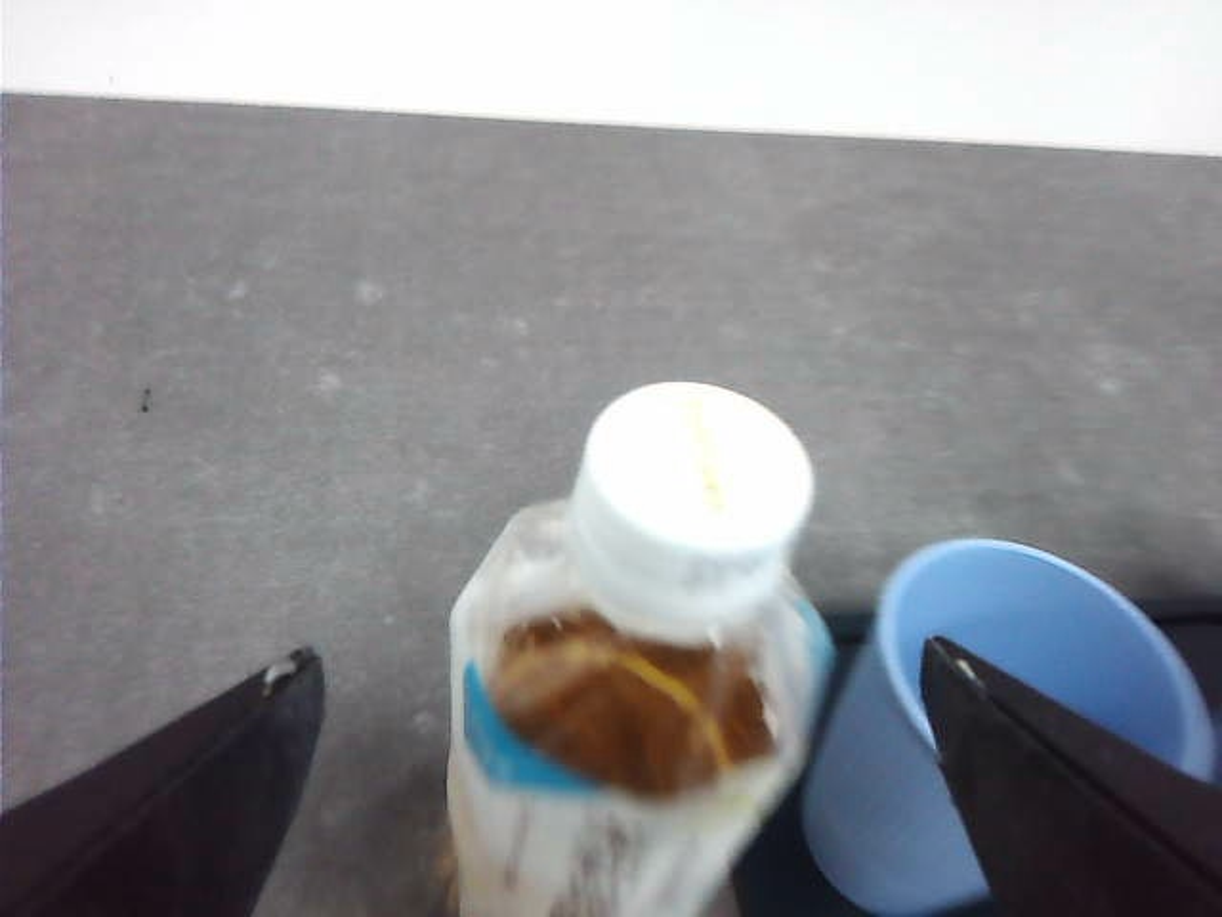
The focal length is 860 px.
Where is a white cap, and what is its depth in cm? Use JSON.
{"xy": [694, 484], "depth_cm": 11.3}
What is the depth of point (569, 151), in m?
0.594
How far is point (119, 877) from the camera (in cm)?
8.1
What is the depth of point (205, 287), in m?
0.445
